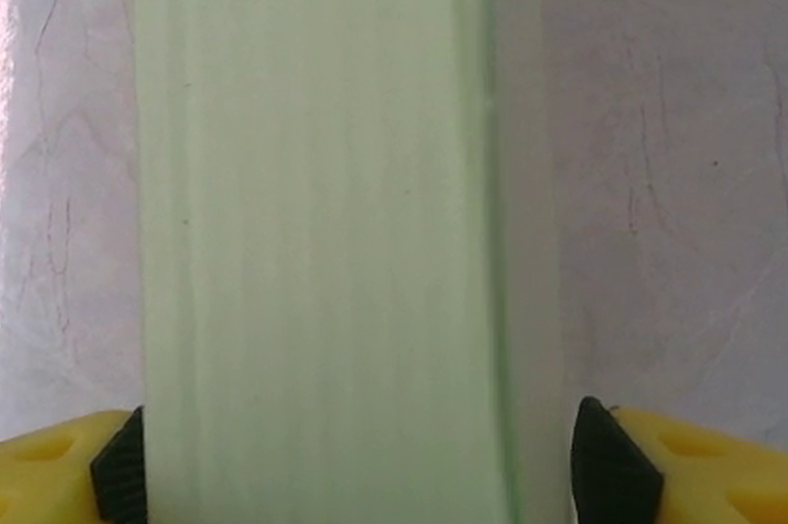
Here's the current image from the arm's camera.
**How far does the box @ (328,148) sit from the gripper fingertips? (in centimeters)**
about 4 centimeters

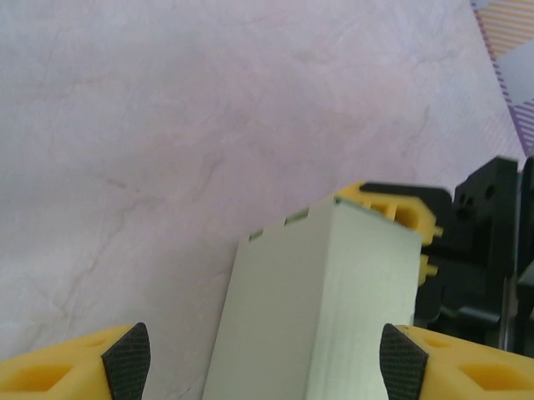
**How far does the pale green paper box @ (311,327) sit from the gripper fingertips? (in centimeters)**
about 3 centimeters

